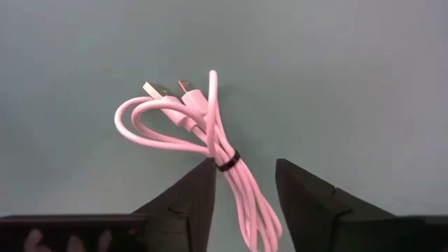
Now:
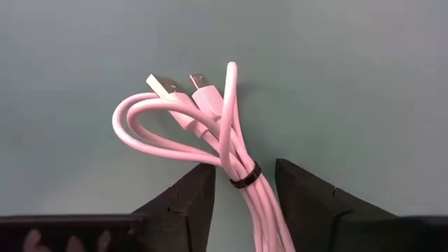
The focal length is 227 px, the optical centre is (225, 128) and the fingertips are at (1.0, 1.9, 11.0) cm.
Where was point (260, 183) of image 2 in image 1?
[241, 167]
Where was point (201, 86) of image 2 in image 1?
[189, 90]
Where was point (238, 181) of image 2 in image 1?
[222, 166]
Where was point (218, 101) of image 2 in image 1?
[203, 102]
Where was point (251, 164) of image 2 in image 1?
[232, 151]
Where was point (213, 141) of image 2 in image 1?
[201, 133]
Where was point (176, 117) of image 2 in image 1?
[169, 115]
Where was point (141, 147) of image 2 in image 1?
[141, 141]
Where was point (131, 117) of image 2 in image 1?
[132, 115]
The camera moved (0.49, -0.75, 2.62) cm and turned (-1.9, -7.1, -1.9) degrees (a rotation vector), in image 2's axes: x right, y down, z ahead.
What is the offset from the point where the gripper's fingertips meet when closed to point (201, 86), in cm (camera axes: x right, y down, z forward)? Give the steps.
Same point in image 1: (189, 90)
Lens distortion: small, but the point shifts too little to triangulate reliably
Depth by eye ≈ 10.8 cm
Right of the camera = (x - centre x) · depth / focal length = (201 - 225) · 10.8 / 227 = -1.1 cm
Down from the camera = (y - centre y) · depth / focal length = (86 - 128) · 10.8 / 227 = -2.0 cm
Offset = (right, down, depth) - fingertips = (-1.1, -2.0, 10.8) - (1.0, 1.9, 11.0) = (-2.1, -3.9, -0.2) cm
Is that point where the fingertips would close? no
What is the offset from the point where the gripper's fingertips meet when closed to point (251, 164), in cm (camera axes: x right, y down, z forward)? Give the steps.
Same point in image 1: (232, 151)
Lens distortion: small
With the camera's turn undone = (232, 151) rotated by (1.9, 7.1, 1.9) degrees = (260, 144)
Disparity in y = 144 - 164 = -20 px
Pixels from centre = 144 - 128 = 16 px
Depth = (focal length · move down - pixels from centre · move ahead) / disparity = (227 · (-0.75) - 16 · 2.62) / (-20) = (-170.25 - 41.92) / (-20) = -212.17 / (-20) = 10.6 cm
Right of the camera = (x - centre x) · depth / focal length = (251 - 225) · 10.6 / 227 = 1.2 cm
Down from the camera = (y - centre y) · depth / focal length = (164 - 128) · 10.6 / 227 = 1.7 cm
Offset = (right, down, depth) - fingertips = (1.2, 1.7, 10.6) - (1.0, 1.9, 11.0) = (0.2, -0.2, -0.4) cm
Is that point where the fingertips would close? yes
